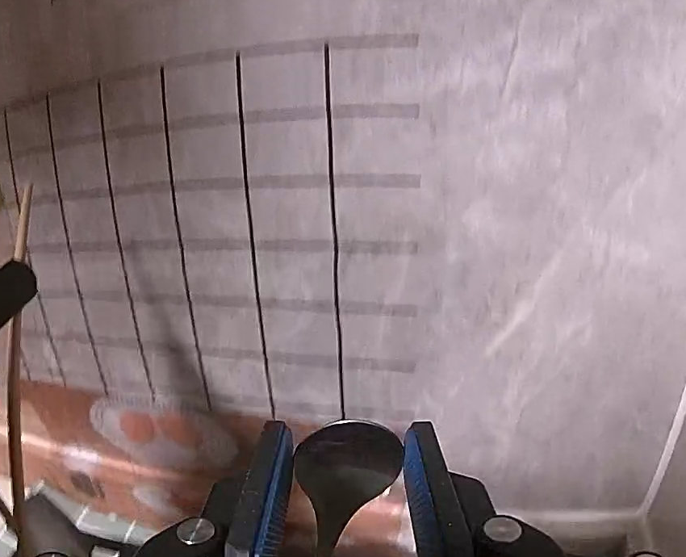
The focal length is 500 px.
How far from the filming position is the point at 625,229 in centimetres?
19.4

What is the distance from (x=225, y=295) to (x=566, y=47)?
199mm

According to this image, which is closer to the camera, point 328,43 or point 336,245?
point 328,43

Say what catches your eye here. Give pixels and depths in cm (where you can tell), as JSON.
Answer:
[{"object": "metal spoon", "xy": [347, 466], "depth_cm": 12.1}, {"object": "chopstick", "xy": [16, 406]}]

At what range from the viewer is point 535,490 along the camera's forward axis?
0.825ft

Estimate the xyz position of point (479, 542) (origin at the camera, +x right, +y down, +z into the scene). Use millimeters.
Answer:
(22, 43, 71)

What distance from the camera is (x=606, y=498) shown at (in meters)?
0.244

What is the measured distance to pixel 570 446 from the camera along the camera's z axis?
23.7 cm

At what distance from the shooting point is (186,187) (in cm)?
23.3

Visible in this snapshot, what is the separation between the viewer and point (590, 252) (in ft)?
0.660

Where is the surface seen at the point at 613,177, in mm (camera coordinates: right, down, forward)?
(115, -45, 187)

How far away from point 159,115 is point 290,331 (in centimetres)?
12.7

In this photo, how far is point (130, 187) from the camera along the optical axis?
0.786 ft

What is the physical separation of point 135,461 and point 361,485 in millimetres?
260

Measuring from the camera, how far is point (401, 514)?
0.271 metres

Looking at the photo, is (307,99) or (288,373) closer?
(307,99)

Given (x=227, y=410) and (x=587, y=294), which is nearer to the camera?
(x=587, y=294)

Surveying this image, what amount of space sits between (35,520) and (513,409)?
0.241 m
